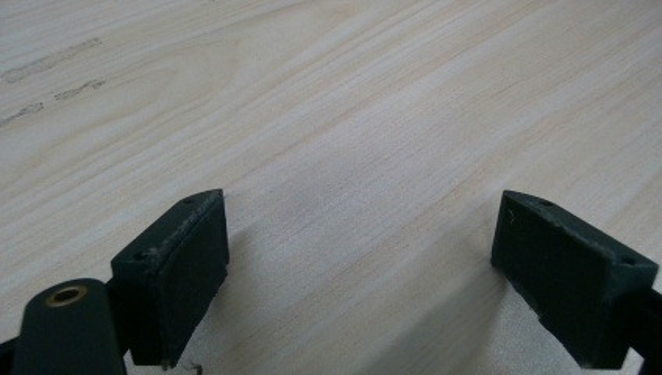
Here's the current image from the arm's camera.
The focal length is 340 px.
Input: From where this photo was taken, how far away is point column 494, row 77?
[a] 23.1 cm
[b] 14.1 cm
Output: [b]
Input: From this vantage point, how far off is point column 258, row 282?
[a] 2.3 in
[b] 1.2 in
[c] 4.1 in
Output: [c]
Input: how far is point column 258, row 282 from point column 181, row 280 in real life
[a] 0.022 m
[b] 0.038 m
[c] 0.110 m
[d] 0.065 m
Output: [b]
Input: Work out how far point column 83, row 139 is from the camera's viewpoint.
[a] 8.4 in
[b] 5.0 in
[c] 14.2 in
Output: [b]
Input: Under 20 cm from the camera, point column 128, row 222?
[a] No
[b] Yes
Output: [b]
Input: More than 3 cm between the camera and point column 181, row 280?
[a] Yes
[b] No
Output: [a]
